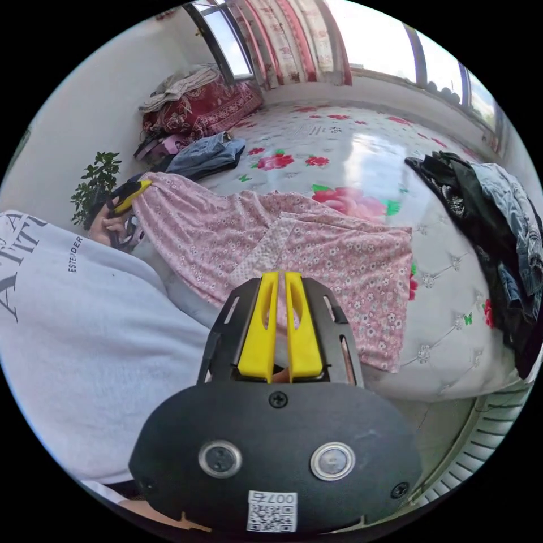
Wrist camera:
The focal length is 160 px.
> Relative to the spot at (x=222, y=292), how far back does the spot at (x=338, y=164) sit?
Around 110 millimetres.
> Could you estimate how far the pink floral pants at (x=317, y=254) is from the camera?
Around 307 millimetres.
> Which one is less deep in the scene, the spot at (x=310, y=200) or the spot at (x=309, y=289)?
The spot at (x=309, y=289).
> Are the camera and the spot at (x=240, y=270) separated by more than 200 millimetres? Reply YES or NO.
YES.
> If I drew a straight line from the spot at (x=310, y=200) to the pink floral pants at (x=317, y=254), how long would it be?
Around 160 millimetres.
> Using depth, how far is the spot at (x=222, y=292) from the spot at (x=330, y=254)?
Around 234 millimetres.
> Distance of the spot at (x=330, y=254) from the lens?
Around 301 millimetres.
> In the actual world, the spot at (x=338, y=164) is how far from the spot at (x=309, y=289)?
Around 546 millimetres.
